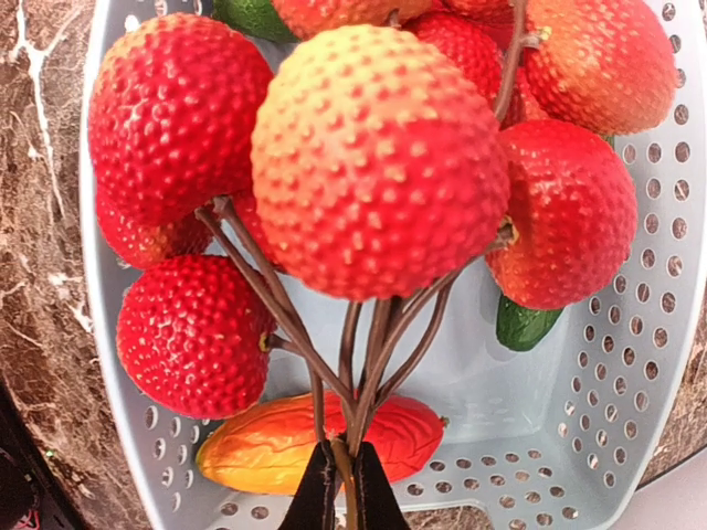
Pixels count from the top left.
[request] Depth estimate for the spot at (426, 466), please. In centimetres, please. Tell me briefly.
[reply] From the viewpoint of this photo, the spot at (426, 466) is 17.8 cm away.
[request] From the camera, how far is the spot at (46, 263)? In centimetres, please. Tell me briefly.
[reply] Seen from the camera, the spot at (46, 263) lies at a depth of 17.7 cm.
[request] Tell me how far into the scene the spot at (663, 315) sits, measured from the camera. In centimetres, please. Tell me briefly.
[reply] The distance between the lens and the spot at (663, 315) is 11.4 cm.
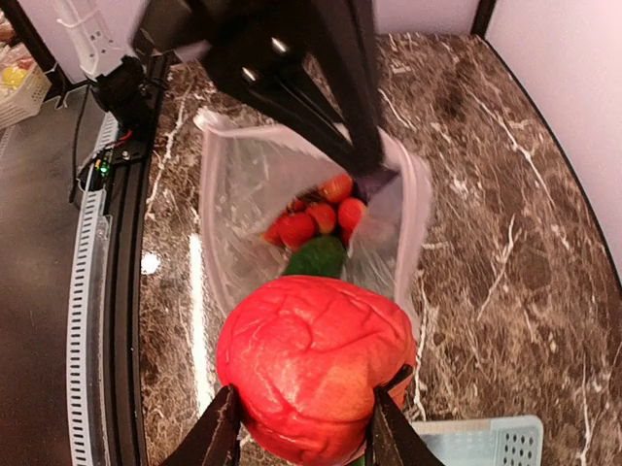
[request] Depth estimate for the spot at (92, 385), please. In centimetres, please. Tell me briefly.
[reply] From the viewpoint of this photo, the spot at (92, 385) is 35.0 cm away.
[request] From the camera, how far is the spot at (112, 117)? In centimetres, please. Tell me briefly.
[reply] Seen from the camera, the spot at (112, 117) lies at a depth of 55.4 cm.
[request] Tell me how far into the scene the spot at (189, 290) sits, measured from the camera. In centimetres, please. Tell me briefly.
[reply] The distance between the lens and the spot at (189, 290) is 40.1 cm.
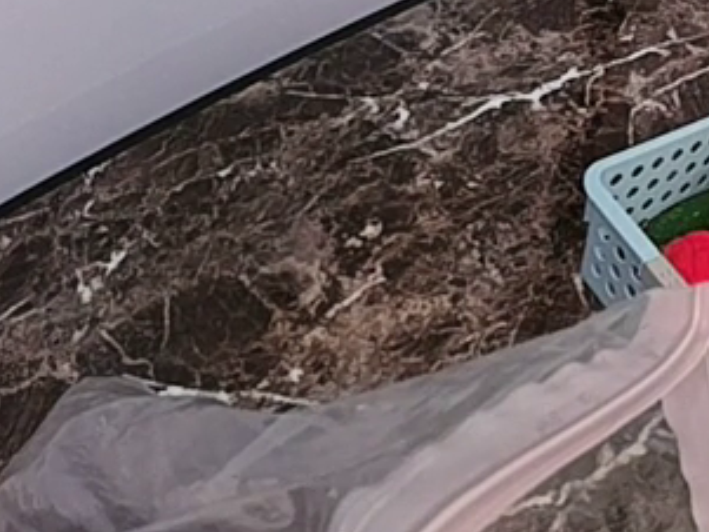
[request] Depth estimate for the spot at (229, 210), please. In centimetres, please. Tell me briefly.
[reply] From the viewpoint of this photo, the spot at (229, 210) is 50.7 cm away.
[request] From the camera, how far is the spot at (123, 304)? In centimetres, please. Tell me briefly.
[reply] Seen from the camera, the spot at (123, 304) lies at a depth of 46.2 cm.
[request] Tell me how far into the scene the spot at (156, 118) sits, measured from the camera. In centimetres, please. Tell me briefly.
[reply] The distance between the lens and the spot at (156, 118) is 59.3 cm.
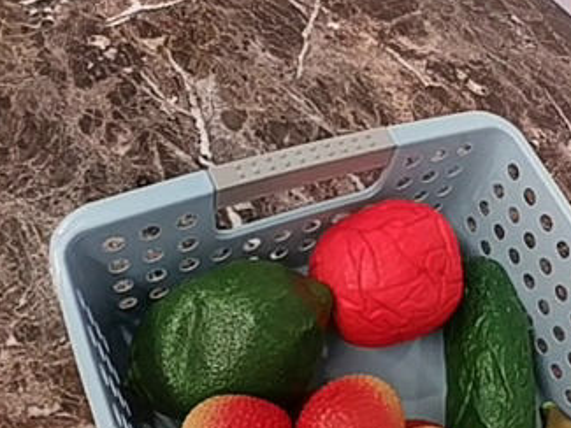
[request] Depth estimate for the spot at (86, 60), please. In centimetres, please. Tell me briefly.
[reply] From the viewpoint of this photo, the spot at (86, 60) is 36.5 cm away.
[request] From the camera, how far is the spot at (515, 421)? In centimetres, please. Tell me briefly.
[reply] Seen from the camera, the spot at (515, 421) lies at a depth of 23.1 cm.
[request] Tell me how far into the scene the spot at (318, 25) sits, measured from the camera. In centimetres, please. Tell me briefly.
[reply] The distance between the lens and the spot at (318, 25) is 41.1 cm.
